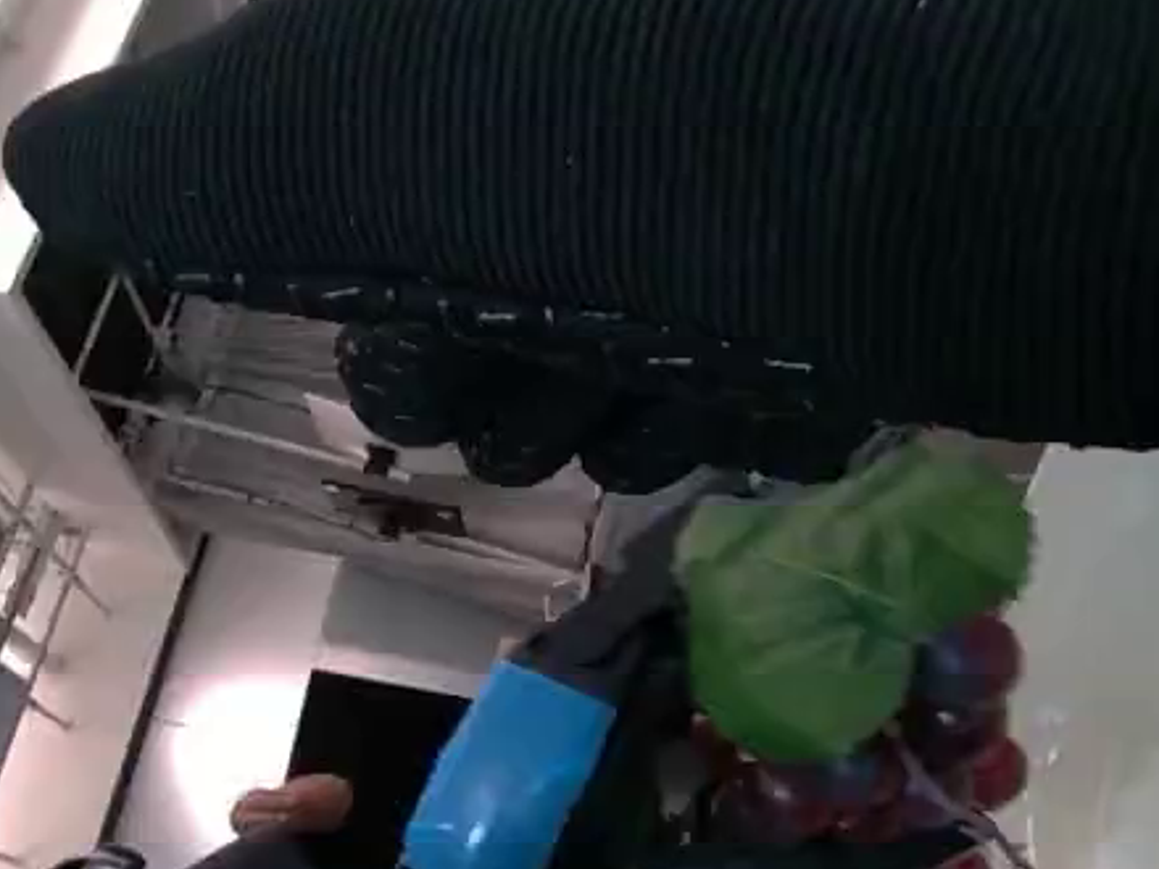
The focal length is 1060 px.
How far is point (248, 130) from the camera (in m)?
0.112
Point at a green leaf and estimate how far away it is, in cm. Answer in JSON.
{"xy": [817, 591], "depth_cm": 15.7}
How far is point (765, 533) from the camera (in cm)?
16.4
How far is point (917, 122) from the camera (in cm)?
8.8
